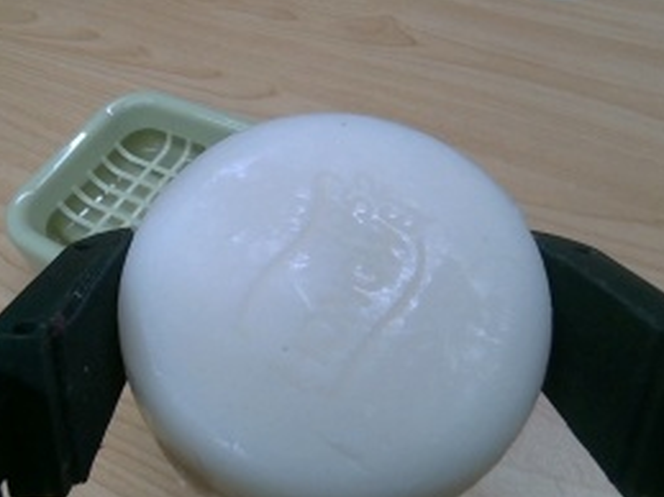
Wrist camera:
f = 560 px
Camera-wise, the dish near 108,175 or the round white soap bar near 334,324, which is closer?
The round white soap bar.
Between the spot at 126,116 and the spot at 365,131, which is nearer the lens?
The spot at 365,131.
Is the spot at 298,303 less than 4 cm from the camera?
No.
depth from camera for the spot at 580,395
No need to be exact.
9 cm.
